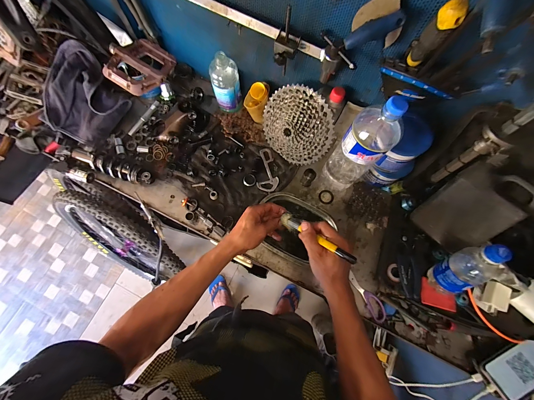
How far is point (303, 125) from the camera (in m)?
0.553
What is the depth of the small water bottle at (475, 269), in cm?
44.6
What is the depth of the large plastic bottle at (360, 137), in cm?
50.0
